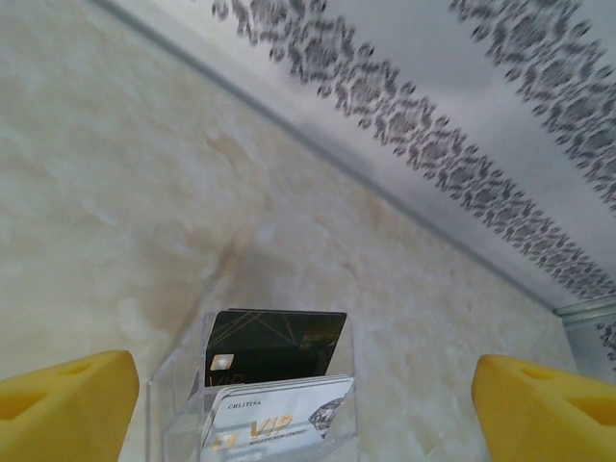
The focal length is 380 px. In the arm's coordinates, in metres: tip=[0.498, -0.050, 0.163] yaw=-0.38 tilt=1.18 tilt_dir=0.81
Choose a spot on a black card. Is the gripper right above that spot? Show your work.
Black card: pixel (274, 341)
Where the gripper would land: (105, 423)
Error right in the picture ≈ 0.057 m
Error up in the picture ≈ 0.040 m
Picture right, in the arm's axes = (cos(yaw), sin(yaw)) = (cos(-0.38), sin(-0.38)) = (0.929, -0.371)
Picture up, in the arm's axes = (-sin(yaw), cos(yaw)) = (0.371, 0.929)
Move = error right × picture right + error up × picture up = 0.057 × (0.929, -0.371) + 0.040 × (0.371, 0.929) = (0.068, 0.016) m
Target = tip + move = (0.498, -0.050) + (0.068, 0.016) = (0.566, -0.034) m
Distance to move = √(0.068² + 0.016²) = 0.070 m
Lined up (within 0.02 m)? 0.070 ≥ 0.02, so no
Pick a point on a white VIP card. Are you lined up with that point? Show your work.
White VIP card: pixel (280, 415)
Where the gripper would land: (105, 423)
Error right in the picture ≈ 0.071 m
Error up in the picture ≈ 0.006 m
Picture right, in the arm's axes = (cos(yaw), sin(yaw)) = (cos(-0.38), sin(-0.38)) = (0.929, -0.371)
Picture up, in the arm's axes = (-sin(yaw), cos(yaw)) = (0.371, 0.929)
Move = error right × picture right + error up × picture up = 0.071 × (0.929, -0.371) + 0.006 × (0.371, 0.929) = (0.068, -0.021) m
Target = tip + move = (0.498, -0.050) + (0.068, -0.021) = (0.566, -0.071) m
Distance to move = √(0.068² + (-0.021)²) = 0.071 m
Lined up (within 0.02 m)? 0.071 ≥ 0.02, so no
